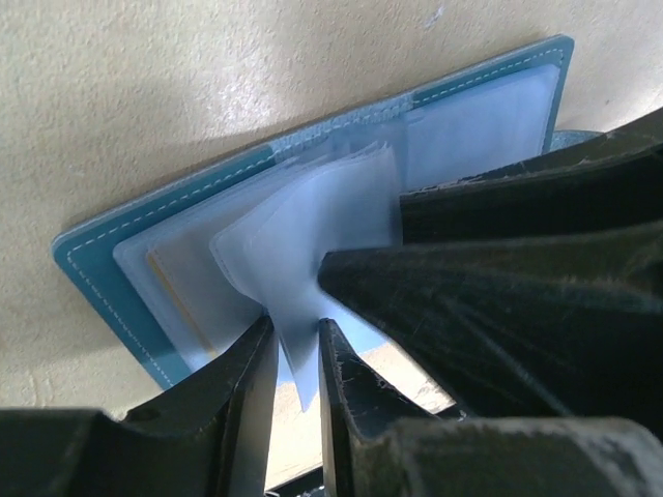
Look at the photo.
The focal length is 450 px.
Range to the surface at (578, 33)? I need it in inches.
6 inches
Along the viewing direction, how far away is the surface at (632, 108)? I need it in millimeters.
189 millimeters
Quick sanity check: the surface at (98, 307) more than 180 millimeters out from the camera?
no
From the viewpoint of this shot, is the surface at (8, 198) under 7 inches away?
yes
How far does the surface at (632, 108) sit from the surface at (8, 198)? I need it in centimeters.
22 centimeters
